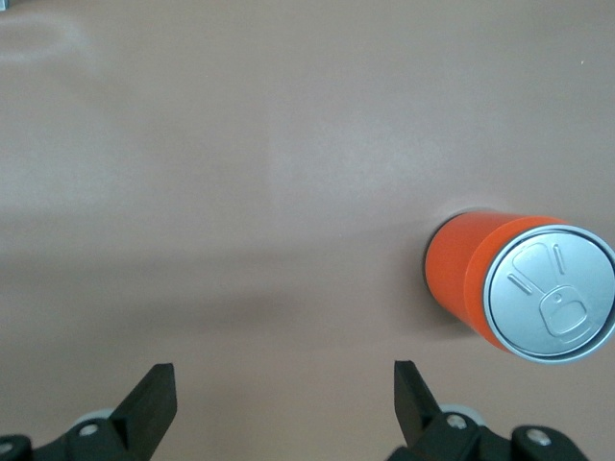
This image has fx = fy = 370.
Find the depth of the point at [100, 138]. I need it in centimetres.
Along the camera's viewing axis, the point at [100, 138] is 61.5 centimetres out.
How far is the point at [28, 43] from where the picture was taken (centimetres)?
The point at [28, 43] appears at a camera distance of 60.1 centimetres.
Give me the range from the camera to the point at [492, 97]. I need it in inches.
Relative to the camera, the point at [492, 97] sits at a depth of 23.7 inches.
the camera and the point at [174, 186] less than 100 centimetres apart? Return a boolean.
true
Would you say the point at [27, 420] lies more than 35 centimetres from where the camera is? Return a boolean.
true
